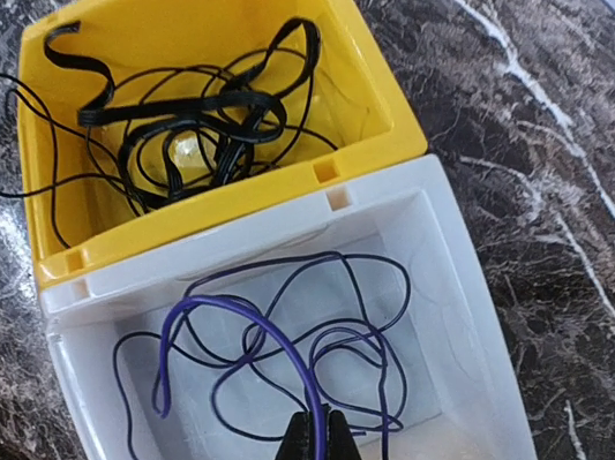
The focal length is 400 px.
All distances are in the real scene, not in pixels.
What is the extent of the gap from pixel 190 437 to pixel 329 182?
0.484 ft

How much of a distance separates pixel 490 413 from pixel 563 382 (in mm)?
116

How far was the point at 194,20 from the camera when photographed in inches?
6.51

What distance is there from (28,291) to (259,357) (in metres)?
0.14

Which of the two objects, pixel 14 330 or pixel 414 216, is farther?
pixel 14 330

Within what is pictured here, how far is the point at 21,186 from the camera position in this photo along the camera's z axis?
20.2 centimetres

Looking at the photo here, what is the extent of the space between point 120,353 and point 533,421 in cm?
22.4

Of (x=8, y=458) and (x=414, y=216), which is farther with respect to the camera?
(x=8, y=458)

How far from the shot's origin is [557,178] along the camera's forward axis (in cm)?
20.0

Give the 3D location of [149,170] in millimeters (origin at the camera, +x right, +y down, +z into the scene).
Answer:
(-84, -31, 196)

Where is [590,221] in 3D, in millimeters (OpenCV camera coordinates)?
(170, -5, 196)

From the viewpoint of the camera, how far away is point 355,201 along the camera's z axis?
0.12 m

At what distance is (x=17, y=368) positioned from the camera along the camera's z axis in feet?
0.60

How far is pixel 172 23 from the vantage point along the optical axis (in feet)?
0.53

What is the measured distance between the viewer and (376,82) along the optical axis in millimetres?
126

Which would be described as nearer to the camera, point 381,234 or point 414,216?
point 414,216

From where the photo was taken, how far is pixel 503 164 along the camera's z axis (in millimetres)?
202

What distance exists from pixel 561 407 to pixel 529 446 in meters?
0.11

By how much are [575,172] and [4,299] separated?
0.36 metres

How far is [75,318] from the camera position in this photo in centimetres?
12.8

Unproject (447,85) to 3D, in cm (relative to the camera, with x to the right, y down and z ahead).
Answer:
(8.1, -8.4, 21.0)
